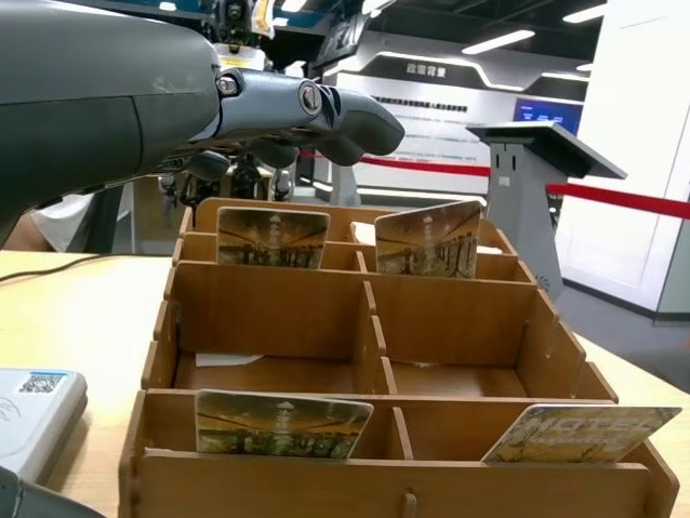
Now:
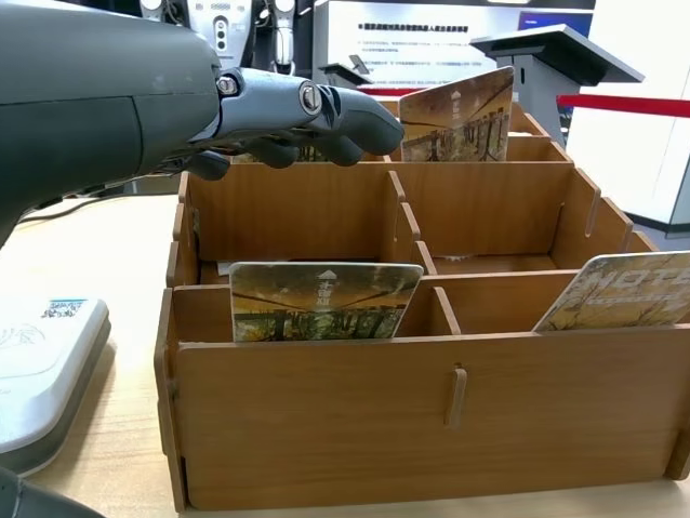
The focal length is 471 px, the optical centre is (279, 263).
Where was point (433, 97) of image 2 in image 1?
[407, 220]
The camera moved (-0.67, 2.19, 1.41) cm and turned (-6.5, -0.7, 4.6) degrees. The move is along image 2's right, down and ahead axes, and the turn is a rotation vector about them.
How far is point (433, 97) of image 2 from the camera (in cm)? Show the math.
Match in image 1: (407, 220)
Lens distortion: small
Corrected for the turn = (407, 220) rotated by (6.5, 0.7, -4.6) degrees = (409, 154)
Shift in y = 154 − 97 = 57 px
Pixels from centre = 154 − 263 = -109 px
Depth = (focal length × move down − pixels from centre × move ahead) / shift = (471 × 2.19 − (-109) × 1.41) / 57 = (1031.49 − (-153.69)) / 57 = 1185.18 / 57 = 20.8 cm
